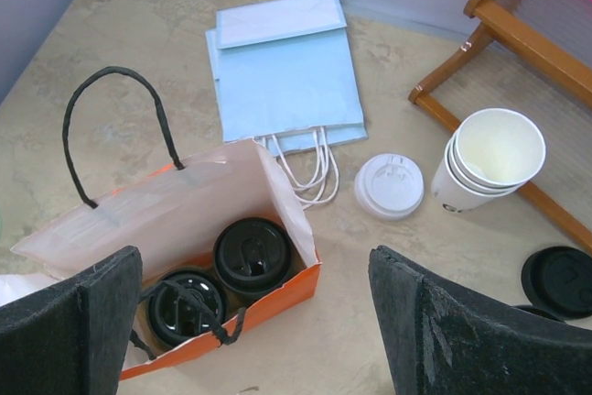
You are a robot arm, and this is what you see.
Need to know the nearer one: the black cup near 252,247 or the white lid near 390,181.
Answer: The black cup.
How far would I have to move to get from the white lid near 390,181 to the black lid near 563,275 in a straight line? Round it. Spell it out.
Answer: Twenty-three centimetres.
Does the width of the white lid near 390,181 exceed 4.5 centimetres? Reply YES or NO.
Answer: YES.
